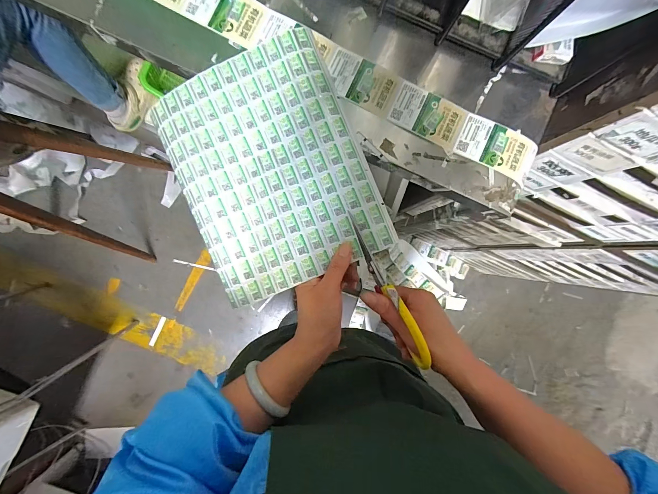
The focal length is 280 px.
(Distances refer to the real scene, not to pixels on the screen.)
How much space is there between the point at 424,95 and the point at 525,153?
147 mm

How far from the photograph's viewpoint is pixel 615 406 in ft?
4.670

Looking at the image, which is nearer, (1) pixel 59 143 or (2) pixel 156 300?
(1) pixel 59 143

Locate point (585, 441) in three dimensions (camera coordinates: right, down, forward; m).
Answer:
(0.261, 0.198, 0.289)

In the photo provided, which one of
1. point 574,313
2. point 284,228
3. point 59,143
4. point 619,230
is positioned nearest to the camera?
point 284,228

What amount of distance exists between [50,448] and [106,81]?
1.296m

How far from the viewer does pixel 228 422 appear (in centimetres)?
28.4

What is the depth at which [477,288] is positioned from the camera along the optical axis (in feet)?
4.469

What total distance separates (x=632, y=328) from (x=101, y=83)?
236.3 cm

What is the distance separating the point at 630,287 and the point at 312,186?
2.836ft

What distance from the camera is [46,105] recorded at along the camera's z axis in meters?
1.093

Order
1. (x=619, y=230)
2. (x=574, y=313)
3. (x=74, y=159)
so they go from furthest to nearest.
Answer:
(x=574, y=313), (x=74, y=159), (x=619, y=230)

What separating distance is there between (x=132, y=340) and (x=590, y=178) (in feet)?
5.013

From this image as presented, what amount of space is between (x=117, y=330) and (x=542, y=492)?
145.4 centimetres

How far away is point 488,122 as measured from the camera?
358 millimetres

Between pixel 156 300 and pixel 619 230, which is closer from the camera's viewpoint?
pixel 619 230

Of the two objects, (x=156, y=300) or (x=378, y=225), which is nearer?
(x=378, y=225)

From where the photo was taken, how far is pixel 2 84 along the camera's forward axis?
1081 mm

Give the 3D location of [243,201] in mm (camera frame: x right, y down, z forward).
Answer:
(-108, -57, 357)

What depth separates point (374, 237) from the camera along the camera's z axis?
34.3 cm

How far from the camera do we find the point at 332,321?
1.058 feet

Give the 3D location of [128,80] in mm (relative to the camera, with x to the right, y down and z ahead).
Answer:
(-614, -511, 868)

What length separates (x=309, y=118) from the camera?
337 mm
